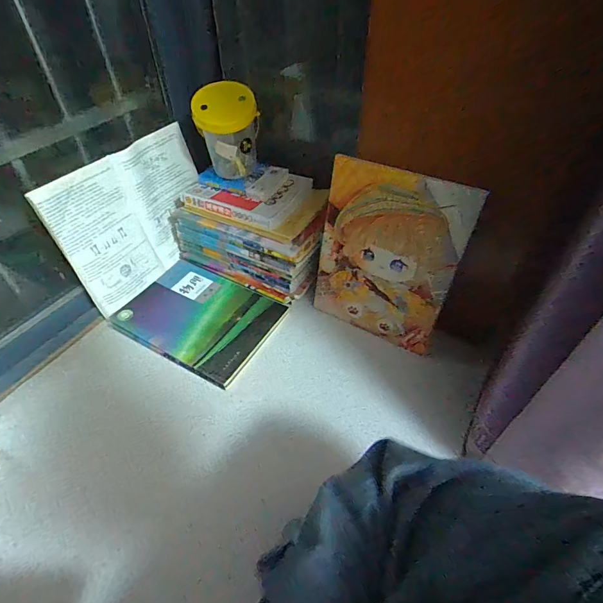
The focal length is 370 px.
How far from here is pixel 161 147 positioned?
0.790 m

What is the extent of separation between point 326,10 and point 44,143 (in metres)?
0.584

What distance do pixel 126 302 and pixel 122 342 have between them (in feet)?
0.348

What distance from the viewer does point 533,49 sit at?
42.3 cm

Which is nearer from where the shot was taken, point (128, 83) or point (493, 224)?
point (493, 224)

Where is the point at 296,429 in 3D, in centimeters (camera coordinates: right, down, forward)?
(-0.8, 20.7, 59.7)

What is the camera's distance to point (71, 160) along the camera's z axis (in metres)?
0.708

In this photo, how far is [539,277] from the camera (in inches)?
18.98

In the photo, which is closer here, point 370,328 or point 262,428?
point 262,428

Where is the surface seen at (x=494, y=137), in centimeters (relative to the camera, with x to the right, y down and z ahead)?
(25.3, -21.4, 50.2)

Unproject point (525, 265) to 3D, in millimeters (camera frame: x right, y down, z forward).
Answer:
(294, -47, 499)

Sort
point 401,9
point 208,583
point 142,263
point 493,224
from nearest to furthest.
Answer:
point 208,583
point 493,224
point 401,9
point 142,263

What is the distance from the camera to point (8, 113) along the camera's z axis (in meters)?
0.602

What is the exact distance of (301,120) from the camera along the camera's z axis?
36.04 inches

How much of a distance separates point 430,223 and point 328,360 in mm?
287

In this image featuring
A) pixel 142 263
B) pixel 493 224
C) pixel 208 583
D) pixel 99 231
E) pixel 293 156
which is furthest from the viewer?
pixel 293 156

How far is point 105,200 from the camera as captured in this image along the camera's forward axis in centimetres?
71.8

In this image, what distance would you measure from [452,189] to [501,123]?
0.305ft

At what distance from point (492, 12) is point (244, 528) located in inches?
28.75

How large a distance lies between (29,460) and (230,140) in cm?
66.0

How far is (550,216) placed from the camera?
0.429 meters

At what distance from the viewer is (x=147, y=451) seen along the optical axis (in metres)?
0.566
